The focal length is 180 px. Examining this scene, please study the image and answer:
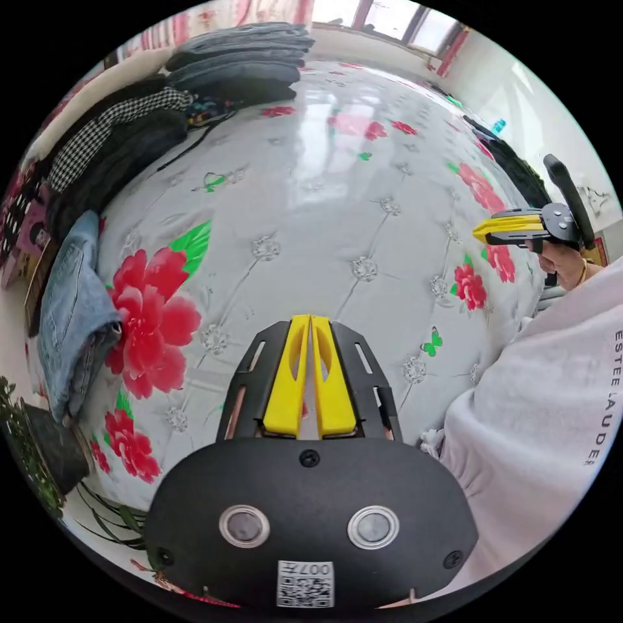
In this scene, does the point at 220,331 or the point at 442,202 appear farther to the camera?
the point at 442,202

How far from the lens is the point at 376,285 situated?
22.5 centimetres

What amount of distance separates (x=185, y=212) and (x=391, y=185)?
34.2 centimetres

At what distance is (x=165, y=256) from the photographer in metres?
0.199

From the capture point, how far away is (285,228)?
8.78 inches

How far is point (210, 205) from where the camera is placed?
0.710 ft

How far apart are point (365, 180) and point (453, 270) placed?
0.211 m

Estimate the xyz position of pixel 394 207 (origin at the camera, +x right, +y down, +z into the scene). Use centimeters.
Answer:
(13.0, -17.4, 24.8)

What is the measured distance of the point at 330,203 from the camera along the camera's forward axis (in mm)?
236

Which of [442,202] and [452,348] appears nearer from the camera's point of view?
[452,348]

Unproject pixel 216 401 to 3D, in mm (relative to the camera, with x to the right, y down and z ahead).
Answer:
(-116, 102, 185)

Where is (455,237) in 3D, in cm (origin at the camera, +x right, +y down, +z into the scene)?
(26.0, -14.2, 25.6)

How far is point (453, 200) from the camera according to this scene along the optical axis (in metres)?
0.271

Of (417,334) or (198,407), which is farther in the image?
(417,334)

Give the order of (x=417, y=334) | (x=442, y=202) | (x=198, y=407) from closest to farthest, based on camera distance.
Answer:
(x=198, y=407) < (x=417, y=334) < (x=442, y=202)

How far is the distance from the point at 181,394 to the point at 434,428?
34.8 cm

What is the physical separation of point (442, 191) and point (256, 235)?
382mm

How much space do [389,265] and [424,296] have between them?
0.222ft

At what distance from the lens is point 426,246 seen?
244 millimetres

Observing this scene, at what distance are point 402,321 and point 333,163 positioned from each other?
284 millimetres

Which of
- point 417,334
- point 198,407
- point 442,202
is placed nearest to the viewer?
point 198,407

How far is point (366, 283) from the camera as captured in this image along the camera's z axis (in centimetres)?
22.4

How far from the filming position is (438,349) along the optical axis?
21.9cm
